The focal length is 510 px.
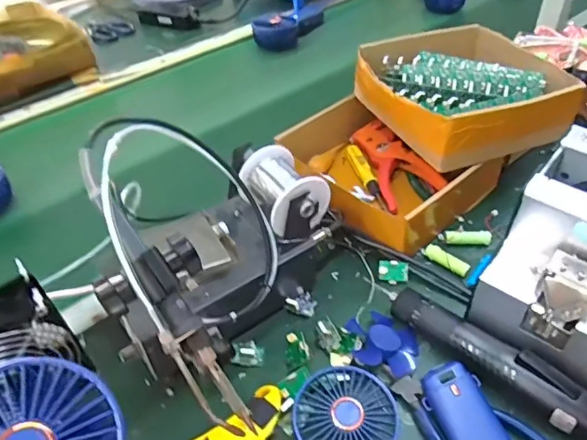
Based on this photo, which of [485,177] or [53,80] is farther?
[53,80]

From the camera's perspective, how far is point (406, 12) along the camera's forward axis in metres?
1.10

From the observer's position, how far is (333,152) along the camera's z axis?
693 millimetres

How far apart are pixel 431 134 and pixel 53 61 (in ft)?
2.09

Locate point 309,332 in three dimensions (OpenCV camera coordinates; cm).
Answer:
(1.6, 11.1, 49.8)

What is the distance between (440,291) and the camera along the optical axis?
517mm

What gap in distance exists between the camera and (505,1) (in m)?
1.05

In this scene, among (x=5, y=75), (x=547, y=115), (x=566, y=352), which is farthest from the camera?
(x=5, y=75)

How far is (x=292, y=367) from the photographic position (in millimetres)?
462

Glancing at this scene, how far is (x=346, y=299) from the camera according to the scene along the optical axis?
1.712ft

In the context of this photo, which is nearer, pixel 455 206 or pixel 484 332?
pixel 484 332

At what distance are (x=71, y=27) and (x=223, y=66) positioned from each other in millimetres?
269

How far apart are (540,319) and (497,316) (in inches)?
1.59

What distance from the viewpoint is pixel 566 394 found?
15.61 inches

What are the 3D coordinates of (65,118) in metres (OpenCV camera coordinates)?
(-0.370, -0.165, 0.848)

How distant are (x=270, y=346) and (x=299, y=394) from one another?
0.07 meters

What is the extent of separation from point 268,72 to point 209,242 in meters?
0.62

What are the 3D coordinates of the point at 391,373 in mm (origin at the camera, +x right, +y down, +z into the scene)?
(88, 139, 452)

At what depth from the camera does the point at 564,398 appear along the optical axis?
0.40 metres

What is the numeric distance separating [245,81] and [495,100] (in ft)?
1.82

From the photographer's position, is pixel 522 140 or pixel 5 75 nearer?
pixel 522 140

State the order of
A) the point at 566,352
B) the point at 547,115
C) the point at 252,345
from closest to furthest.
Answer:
the point at 566,352, the point at 252,345, the point at 547,115

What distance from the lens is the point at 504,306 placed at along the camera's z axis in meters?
0.43
